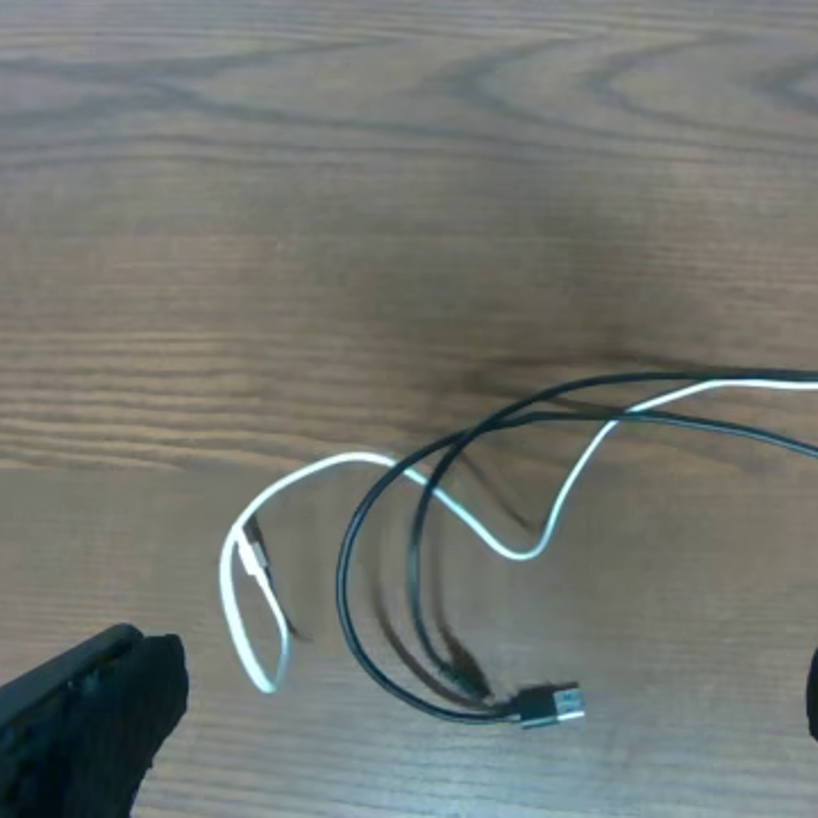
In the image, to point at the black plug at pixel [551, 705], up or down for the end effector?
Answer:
Down.
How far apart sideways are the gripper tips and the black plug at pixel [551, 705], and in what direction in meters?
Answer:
0.024 metres right.
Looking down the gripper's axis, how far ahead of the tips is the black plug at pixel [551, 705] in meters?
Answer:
0.179 metres.
